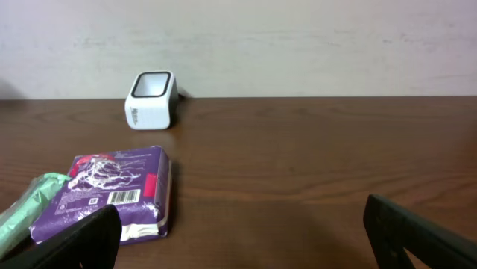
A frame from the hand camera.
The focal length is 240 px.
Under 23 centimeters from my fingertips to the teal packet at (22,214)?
No
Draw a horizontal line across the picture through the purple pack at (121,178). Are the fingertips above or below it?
Below
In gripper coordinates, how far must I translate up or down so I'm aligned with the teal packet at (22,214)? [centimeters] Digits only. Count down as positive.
12.7
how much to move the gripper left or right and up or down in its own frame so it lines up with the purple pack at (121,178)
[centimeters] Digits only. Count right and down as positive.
(-13.4, 9.3)
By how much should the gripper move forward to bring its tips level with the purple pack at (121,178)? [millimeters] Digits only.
160
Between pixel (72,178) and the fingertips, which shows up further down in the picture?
The fingertips
